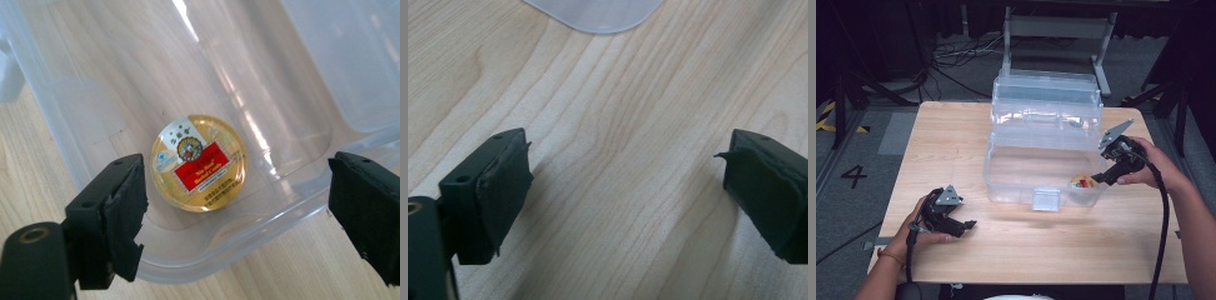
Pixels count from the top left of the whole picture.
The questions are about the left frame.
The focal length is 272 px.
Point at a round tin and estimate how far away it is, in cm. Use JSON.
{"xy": [199, 164], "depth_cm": 19.4}
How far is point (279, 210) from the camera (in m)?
0.222
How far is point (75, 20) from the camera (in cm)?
22.1
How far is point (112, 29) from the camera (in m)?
0.224
